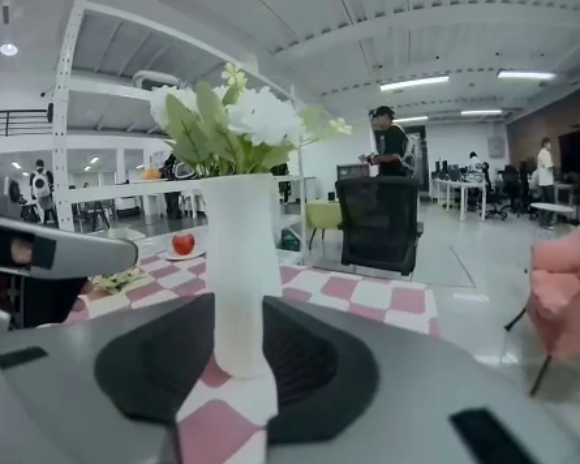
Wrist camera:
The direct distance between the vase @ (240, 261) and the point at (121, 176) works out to 6.63 m.
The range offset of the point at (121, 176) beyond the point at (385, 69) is 1.46 m.
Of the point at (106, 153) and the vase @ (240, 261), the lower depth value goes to the vase @ (240, 261).
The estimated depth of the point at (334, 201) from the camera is 2.79 m.
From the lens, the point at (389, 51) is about 2.30 m away.
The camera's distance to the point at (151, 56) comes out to 0.69 m.
